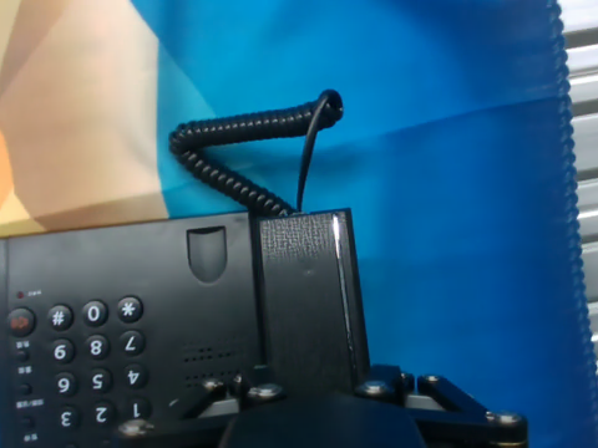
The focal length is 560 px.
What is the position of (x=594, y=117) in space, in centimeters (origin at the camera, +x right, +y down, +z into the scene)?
(17.1, -6.2, 31.7)

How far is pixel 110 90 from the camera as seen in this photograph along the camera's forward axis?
31.6cm

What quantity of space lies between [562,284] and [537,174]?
0.068 m

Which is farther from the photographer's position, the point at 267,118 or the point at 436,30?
the point at 436,30

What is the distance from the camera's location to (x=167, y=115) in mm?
318

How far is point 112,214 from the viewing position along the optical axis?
1.072 feet

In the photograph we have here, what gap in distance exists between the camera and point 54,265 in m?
0.320

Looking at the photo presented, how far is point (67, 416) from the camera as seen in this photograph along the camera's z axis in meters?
0.314

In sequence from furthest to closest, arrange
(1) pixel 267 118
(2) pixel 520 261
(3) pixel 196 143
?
(2) pixel 520 261 > (3) pixel 196 143 > (1) pixel 267 118

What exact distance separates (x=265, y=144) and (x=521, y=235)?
6.21 inches

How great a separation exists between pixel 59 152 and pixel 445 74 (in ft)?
0.720

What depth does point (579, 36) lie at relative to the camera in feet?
1.013

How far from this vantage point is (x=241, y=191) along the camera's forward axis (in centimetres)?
31.2

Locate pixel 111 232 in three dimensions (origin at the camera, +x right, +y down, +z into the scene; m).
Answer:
(-0.104, 0.004, 0.320)

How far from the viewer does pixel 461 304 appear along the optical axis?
0.333m

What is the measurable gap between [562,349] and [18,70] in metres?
0.350

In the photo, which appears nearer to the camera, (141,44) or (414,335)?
(141,44)

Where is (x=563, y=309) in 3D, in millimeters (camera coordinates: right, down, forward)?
(159, 51, 330)

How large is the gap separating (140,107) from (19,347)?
0.147 meters

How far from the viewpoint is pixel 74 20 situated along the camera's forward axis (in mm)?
309

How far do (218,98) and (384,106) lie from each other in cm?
9.3

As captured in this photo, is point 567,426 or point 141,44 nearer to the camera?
point 141,44

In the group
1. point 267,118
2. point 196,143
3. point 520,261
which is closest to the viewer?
point 267,118
